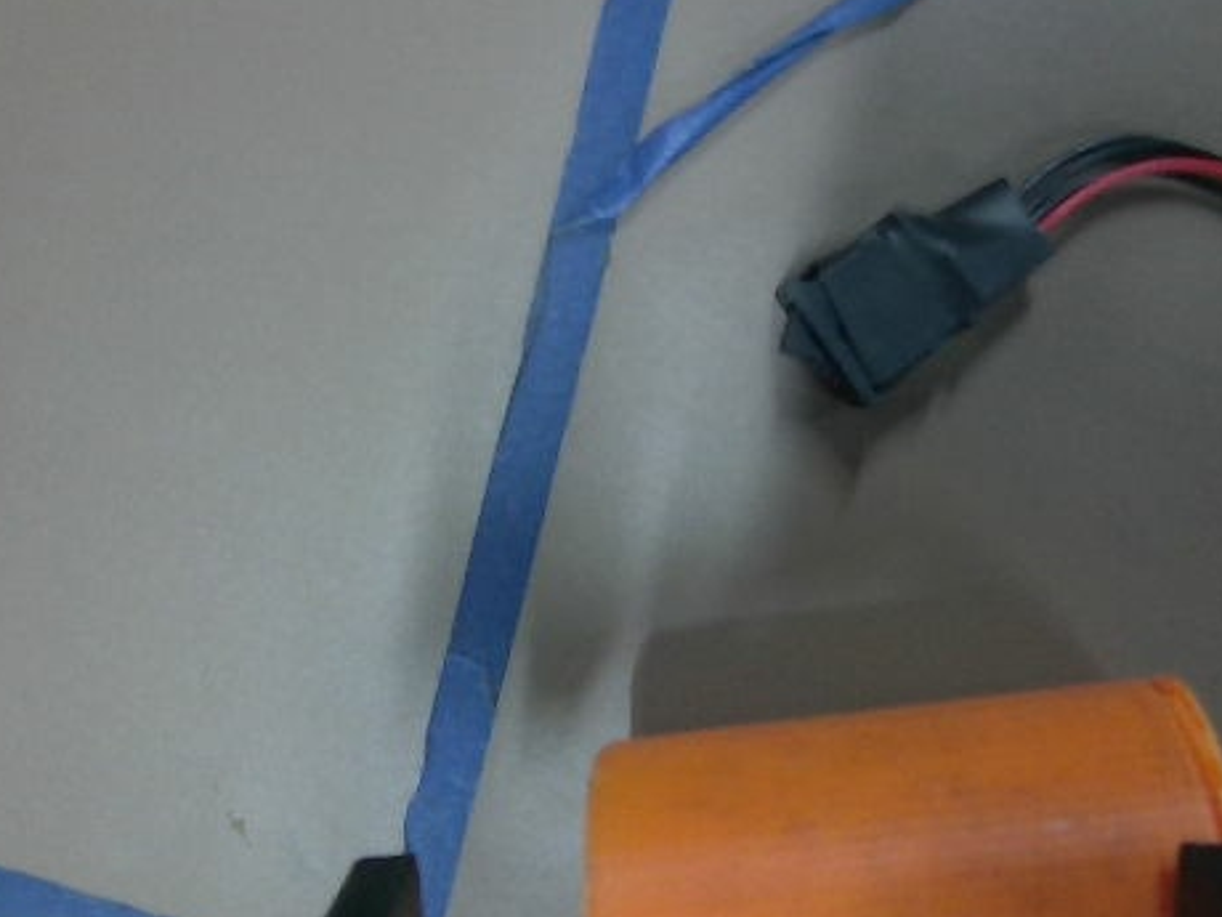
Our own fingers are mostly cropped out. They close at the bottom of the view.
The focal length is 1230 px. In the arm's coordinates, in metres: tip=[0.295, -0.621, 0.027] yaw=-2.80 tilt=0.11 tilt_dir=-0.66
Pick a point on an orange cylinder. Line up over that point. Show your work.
Orange cylinder: at (899, 894)
Spot straight below the gripper: (788, 877)
Offset right in the picture ≈ 0.014 m
Offset up in the picture ≈ 0.003 m
Picture right, in the arm's axes = (cos(yaw), sin(yaw)) = (cos(-2.80), sin(-2.80)) = (-0.942, -0.335)
Picture up, in the arm's axes = (-sin(yaw), cos(yaw)) = (0.335, -0.942)
Move = offset right × picture right + offset up × picture up = 0.014 × (-0.942, -0.335) + 0.003 × (0.335, -0.942) = (-0.012, -0.008) m
New position = tip + move = (0.295, -0.621) + (-0.012, -0.008) = (0.283, -0.629) m
Distance to move = √((-0.012)² + (-0.008)²) = 0.014 m
Lined up already (within 0.02 m)? 0.014 < 0.02, so yes
